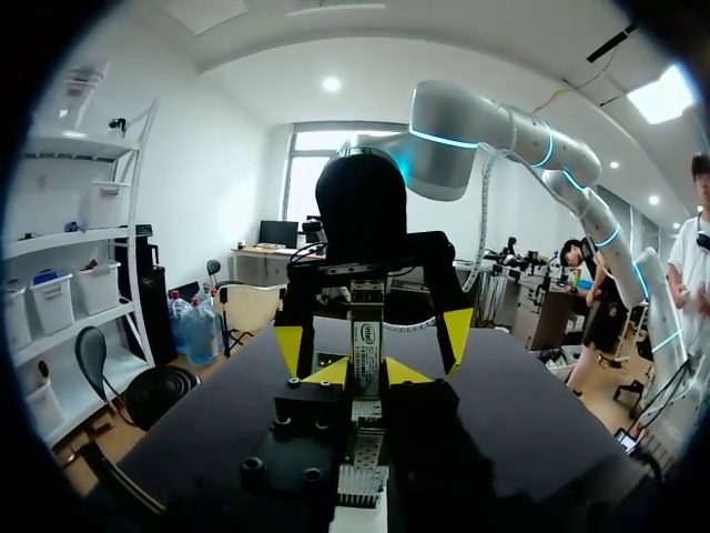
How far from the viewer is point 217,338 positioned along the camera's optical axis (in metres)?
1.47

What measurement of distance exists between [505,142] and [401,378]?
1.029 ft

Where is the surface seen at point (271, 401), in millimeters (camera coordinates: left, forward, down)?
(143, 294, 197)

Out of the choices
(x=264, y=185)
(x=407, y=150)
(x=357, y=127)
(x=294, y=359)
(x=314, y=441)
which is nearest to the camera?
(x=314, y=441)

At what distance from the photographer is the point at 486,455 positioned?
0.653 feet

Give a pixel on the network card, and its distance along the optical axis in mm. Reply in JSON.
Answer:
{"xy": [365, 291], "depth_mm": 117}

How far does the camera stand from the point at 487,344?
533mm

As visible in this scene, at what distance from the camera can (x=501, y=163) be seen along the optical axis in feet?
8.43

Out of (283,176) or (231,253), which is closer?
(231,253)

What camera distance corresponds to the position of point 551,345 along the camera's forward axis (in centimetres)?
147.3

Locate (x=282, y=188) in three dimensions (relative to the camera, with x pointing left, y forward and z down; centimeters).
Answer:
(121.1, 308.1, -120.7)

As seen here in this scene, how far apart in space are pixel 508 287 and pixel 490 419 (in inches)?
83.59

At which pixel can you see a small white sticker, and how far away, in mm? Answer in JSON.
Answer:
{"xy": [365, 338], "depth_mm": 115}

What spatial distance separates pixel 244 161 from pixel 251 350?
287.8cm

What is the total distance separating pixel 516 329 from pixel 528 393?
1.83m

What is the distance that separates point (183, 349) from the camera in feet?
4.36

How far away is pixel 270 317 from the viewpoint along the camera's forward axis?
1380 millimetres

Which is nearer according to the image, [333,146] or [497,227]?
[497,227]

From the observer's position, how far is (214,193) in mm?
2071
